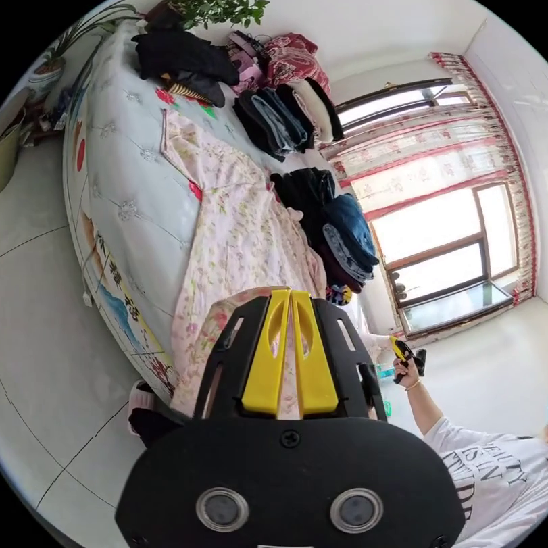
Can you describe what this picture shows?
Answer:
A fisheye view past a black and yellow gripper shows a floral garment spread on a bed beside piles of folded clothes, with a curtained window and a person in a printed shirt nearby.
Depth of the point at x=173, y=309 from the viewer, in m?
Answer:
roughly 0.249 m
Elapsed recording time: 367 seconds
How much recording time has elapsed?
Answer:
367 seconds
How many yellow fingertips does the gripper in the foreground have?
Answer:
Two
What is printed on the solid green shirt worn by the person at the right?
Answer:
The shirt is white, not green, and it has dark lettering on it.
